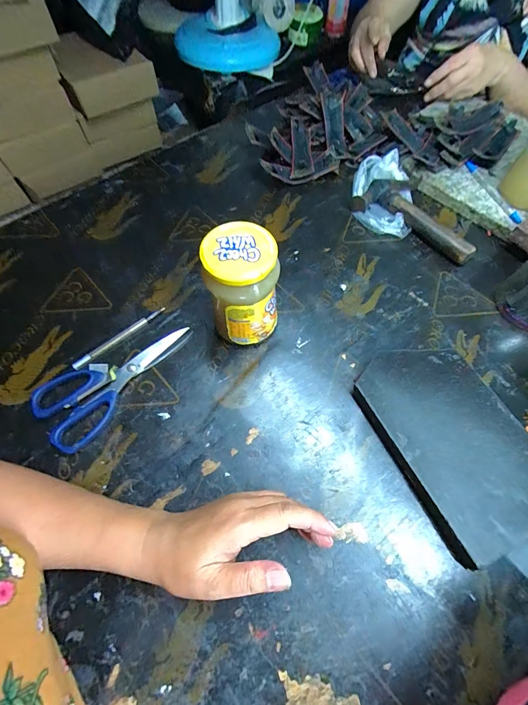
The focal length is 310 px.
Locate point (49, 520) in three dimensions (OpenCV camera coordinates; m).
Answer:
(-0.179, 0.140, 0.262)

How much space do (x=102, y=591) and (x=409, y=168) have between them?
691 mm

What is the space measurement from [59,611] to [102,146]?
102.7 centimetres

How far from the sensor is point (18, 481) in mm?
286

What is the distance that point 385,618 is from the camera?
280 millimetres

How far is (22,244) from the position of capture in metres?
0.471

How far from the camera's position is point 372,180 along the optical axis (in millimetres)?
491

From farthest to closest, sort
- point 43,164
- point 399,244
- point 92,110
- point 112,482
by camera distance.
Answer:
point 43,164
point 92,110
point 399,244
point 112,482

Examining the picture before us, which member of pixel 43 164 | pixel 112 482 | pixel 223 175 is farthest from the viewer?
pixel 43 164

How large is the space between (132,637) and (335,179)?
633 mm

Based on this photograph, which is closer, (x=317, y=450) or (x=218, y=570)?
(x=218, y=570)

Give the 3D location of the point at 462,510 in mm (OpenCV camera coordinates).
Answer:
(188, 150, 298)

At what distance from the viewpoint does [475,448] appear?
323 mm

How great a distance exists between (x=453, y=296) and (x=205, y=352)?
13.47 inches

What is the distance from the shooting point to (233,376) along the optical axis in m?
0.383

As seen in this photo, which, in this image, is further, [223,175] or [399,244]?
[223,175]

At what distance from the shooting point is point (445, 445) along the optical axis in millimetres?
327

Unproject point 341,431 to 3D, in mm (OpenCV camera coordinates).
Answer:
(86, 88, 352)

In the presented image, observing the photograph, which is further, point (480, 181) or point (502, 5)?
point (502, 5)

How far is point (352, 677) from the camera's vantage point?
26.2cm

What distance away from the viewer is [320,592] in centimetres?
28.9

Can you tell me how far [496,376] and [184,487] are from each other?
1.250ft

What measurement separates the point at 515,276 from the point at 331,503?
1.183 feet
